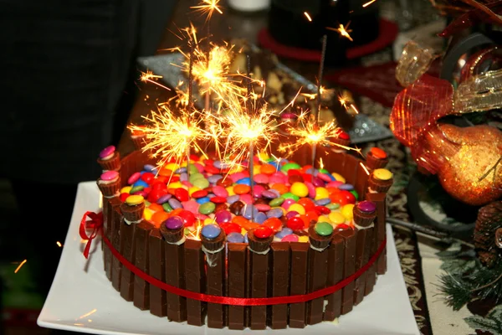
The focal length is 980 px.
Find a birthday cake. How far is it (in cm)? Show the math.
Position in the image: (245, 236)
Opposite edges: (105, 236), (383, 236)
Span in pixels = 383 - 105 = 278 px
Real span ~ 26.1 cm
Distance from the camera = focal length * real span / span in pixels = 980 * 26.1 / 278 = 92.0 cm
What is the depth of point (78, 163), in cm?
133.3
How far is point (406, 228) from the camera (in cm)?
105.0
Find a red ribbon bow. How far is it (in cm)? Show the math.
Position in the image: (90, 225)
Opposite edges: (84, 255), (94, 213)
Span in pixels = sqrt((94 - 84)**2 + (255 - 213)**2) = 43 px
Real span ~ 4.4 cm
Distance from the camera = focal length * real span / span in pixels = 980 * 4.4 / 43 = 100.3 cm
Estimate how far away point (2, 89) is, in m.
1.333
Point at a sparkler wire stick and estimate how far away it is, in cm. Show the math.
Position in the image: (320, 100)
Opposite edges: (311, 182), (325, 34)
Span in pixels = sqrt((325 - 311)**2 + (182 - 34)**2) = 149 px
Real span ~ 13.5 cm
Distance from the camera = focal length * real span / span in pixels = 980 * 13.5 / 149 = 88.8 cm
